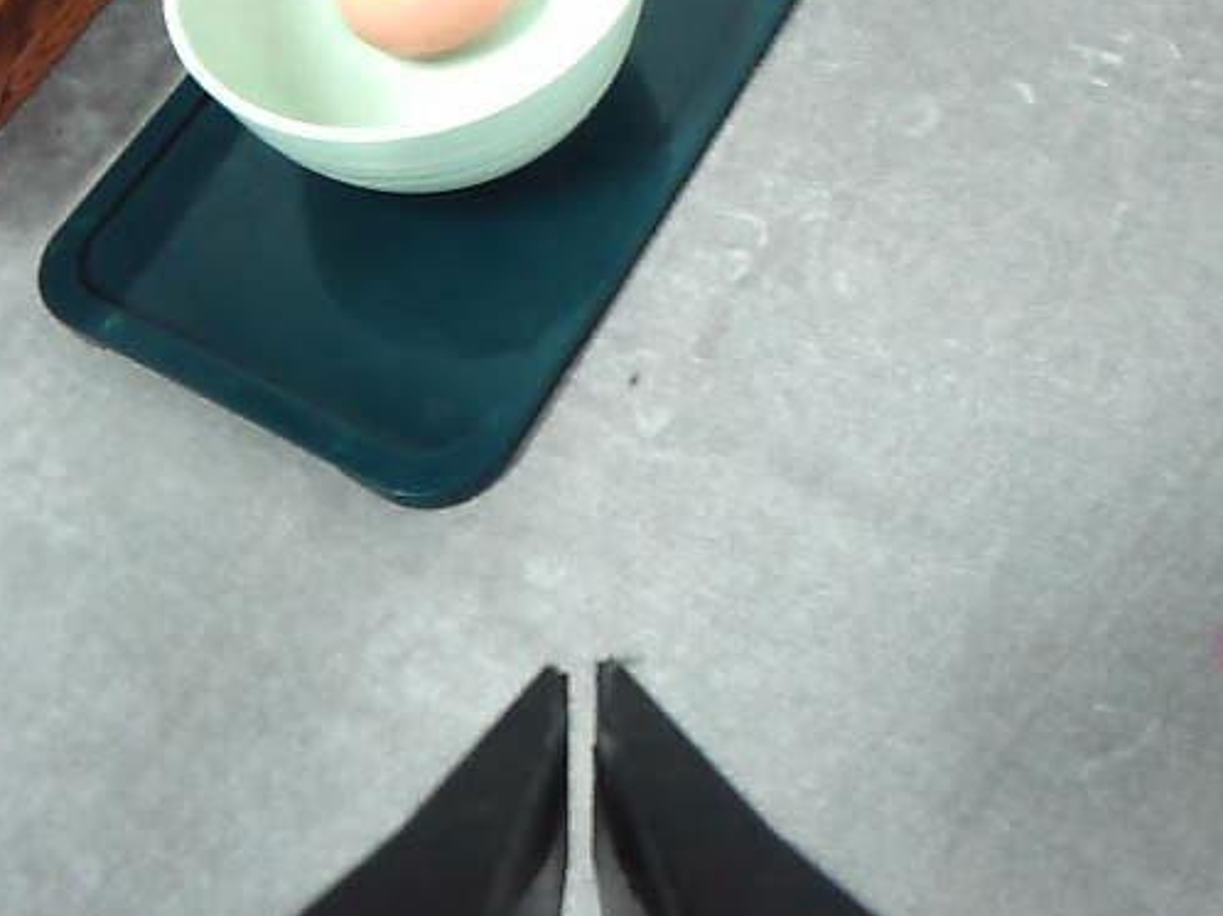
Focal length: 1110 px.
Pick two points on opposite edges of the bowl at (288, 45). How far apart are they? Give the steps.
True size ≈ 12.3 cm
Edges: (168, 19), (637, 19)
Apparent size = 637 − 168 = 469 px
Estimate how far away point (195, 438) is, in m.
0.316
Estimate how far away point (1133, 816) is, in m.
0.248
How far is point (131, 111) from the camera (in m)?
0.368
